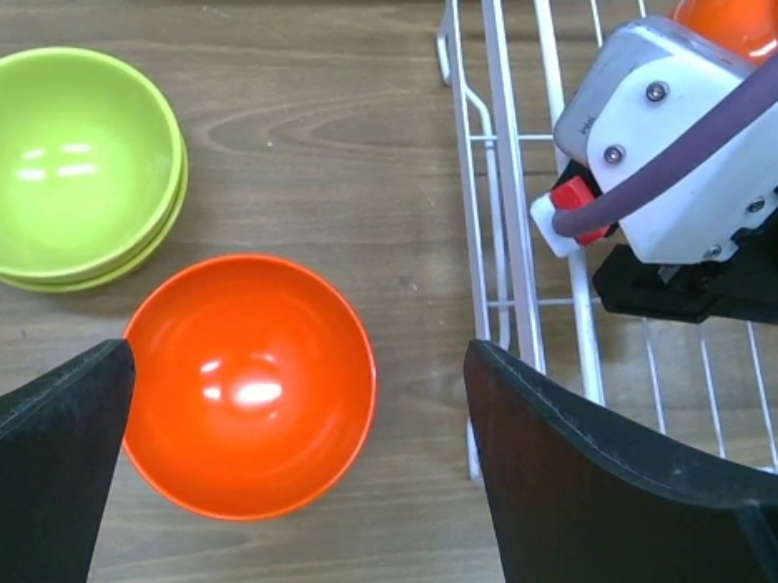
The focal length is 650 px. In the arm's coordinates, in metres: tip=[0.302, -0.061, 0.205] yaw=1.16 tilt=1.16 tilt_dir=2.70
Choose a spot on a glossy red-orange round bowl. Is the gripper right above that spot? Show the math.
Glossy red-orange round bowl: at (256, 367)
Spot straight below the gripper: (285, 412)
Offset right in the image ≈ -0.014 m
Offset up in the image ≈ 0.021 m
Image right, in the arm's axes = (cos(yaw), sin(yaw)) = (cos(1.16), sin(1.16)) = (0.399, 0.917)
Image up, in the arm's axes = (-sin(yaw), cos(yaw)) = (-0.917, 0.399)
Move = offset right × image right + offset up × image up = -0.014 × (0.399, 0.917) + 0.021 × (-0.917, 0.399) = (-0.025, -0.004) m
Goal = tip + move = (0.302, -0.061) + (-0.025, -0.004) = (0.277, -0.065) m
Length of the move = √((-0.025)² + (-0.004)²) = 0.025 m
Lined up (within 0.02 m)? 0.025 ≥ 0.02, so no
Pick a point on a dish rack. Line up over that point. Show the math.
Dish rack: at (758, 396)
Spot straight below the gripper: (285, 412)
Offset right in the image ≈ 0.255 m
Offset up in the image ≈ 0.012 m
Image right, in the arm's axes = (cos(yaw), sin(yaw)) = (cos(1.16), sin(1.16)) = (0.399, 0.917)
Image up, in the arm's axes = (-sin(yaw), cos(yaw)) = (-0.917, 0.399)
Move = offset right × image right + offset up × image up = 0.255 × (0.399, 0.917) + 0.012 × (-0.917, 0.399) = (0.091, 0.239) m
Goal = tip + move = (0.302, -0.061) + (0.091, 0.239) = (0.393, 0.178) m
Length of the move = √(0.091² + 0.239²) = 0.256 m
Lined up before moving (within 0.02 m)? 0.256 ≥ 0.02, so no
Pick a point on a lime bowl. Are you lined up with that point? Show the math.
Lime bowl: at (49, 160)
Spot straight below the gripper: (285, 412)
Offset right in the image ≈ -0.117 m
Offset up in the image ≈ 0.117 m
Image right, in the arm's axes = (cos(yaw), sin(yaw)) = (cos(1.16), sin(1.16)) = (0.399, 0.917)
Image up, in the arm's axes = (-sin(yaw), cos(yaw)) = (-0.917, 0.399)
Move = offset right × image right + offset up × image up = -0.117 × (0.399, 0.917) + 0.117 × (-0.917, 0.399) = (-0.154, -0.061) m
Goal = tip + move = (0.302, -0.061) + (-0.154, -0.061) = (0.148, -0.122) m
Length of the move = √((-0.154)² + (-0.061)²) = 0.166 m
Lined up (within 0.02 m)? 0.166 ≥ 0.02, so no
